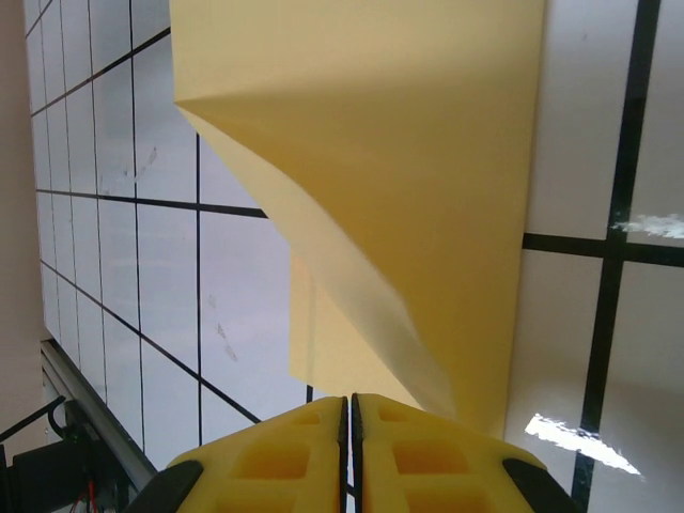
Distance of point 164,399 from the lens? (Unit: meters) 0.291 m
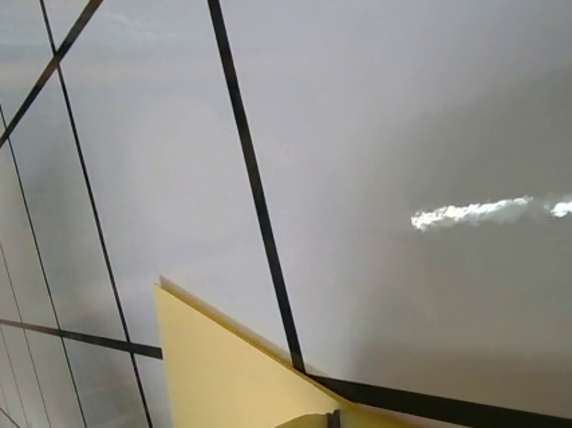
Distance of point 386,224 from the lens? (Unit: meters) 0.079 m
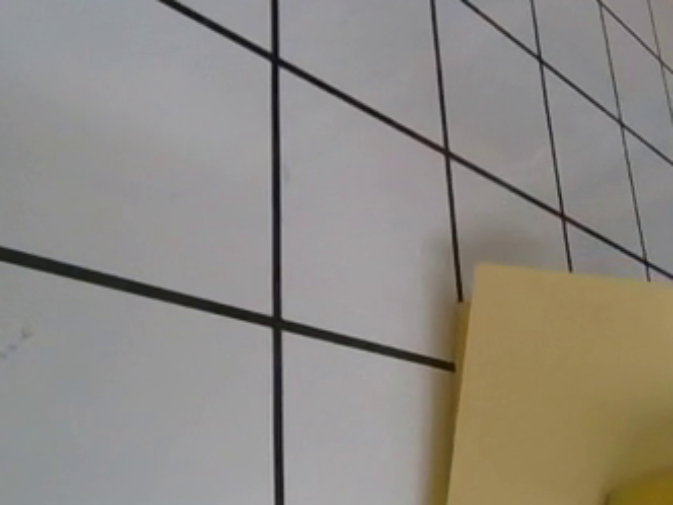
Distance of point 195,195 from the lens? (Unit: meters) 0.249 m
